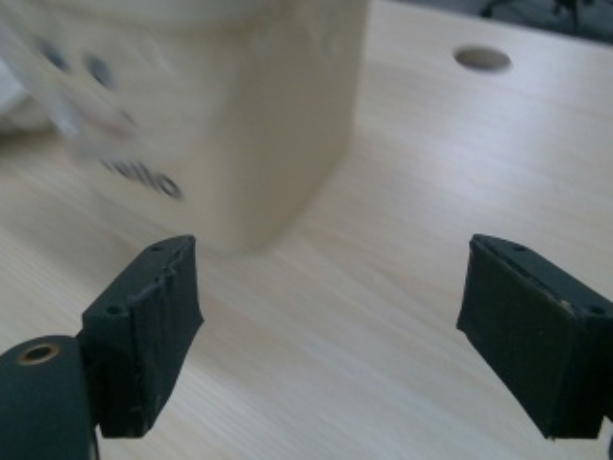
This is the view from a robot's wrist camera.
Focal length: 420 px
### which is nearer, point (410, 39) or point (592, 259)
point (592, 259)

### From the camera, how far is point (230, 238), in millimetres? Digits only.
216

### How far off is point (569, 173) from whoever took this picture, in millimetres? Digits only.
278

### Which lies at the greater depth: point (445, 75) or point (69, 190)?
point (445, 75)

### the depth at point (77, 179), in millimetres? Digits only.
275

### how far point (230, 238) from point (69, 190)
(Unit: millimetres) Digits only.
131

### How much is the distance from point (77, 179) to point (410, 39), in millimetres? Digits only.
323

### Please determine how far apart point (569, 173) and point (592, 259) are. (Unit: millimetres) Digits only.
72

